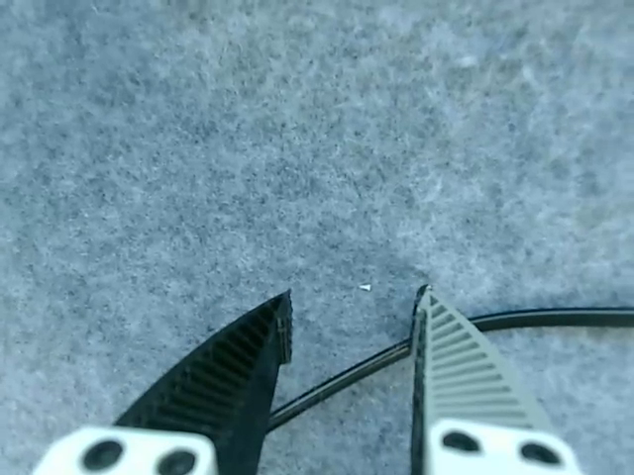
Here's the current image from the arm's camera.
Pixel (113, 184) is how far from pixel (69, 445) (cm)? Number only.
11.3

Tell me if pixel (544, 219) is nearer to the camera than 32 cm. Yes or no?
Yes.

Is it more than 9 cm from the camera to pixel (461, 47)? Yes or no?
Yes.

Calculate the distance from pixel (461, 47) to pixel (219, 338). Answer in cm. Number only.
10.8

Say which is more distant from the camera: pixel (219, 338) or pixel (113, 184).
pixel (113, 184)

Pixel (380, 137) — depth (cm)? Number only.
14.4

Which one is more in the foreground, pixel (31, 111) or pixel (69, 445)?
pixel (69, 445)

